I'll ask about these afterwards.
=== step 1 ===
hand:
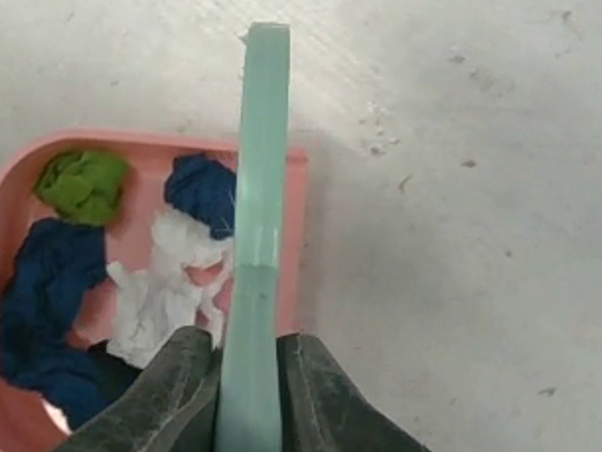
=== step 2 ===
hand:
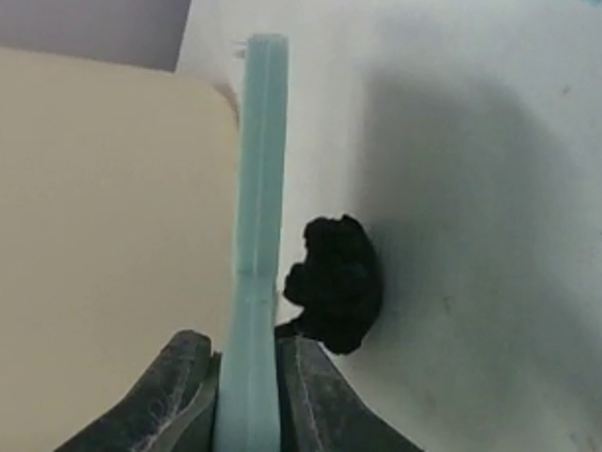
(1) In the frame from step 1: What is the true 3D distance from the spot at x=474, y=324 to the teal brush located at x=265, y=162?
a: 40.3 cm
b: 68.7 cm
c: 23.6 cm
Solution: c: 23.6 cm
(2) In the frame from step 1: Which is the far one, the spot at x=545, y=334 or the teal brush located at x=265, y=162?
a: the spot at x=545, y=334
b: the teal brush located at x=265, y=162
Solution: a: the spot at x=545, y=334
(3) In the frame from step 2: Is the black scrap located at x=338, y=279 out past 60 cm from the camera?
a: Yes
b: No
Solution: b: No
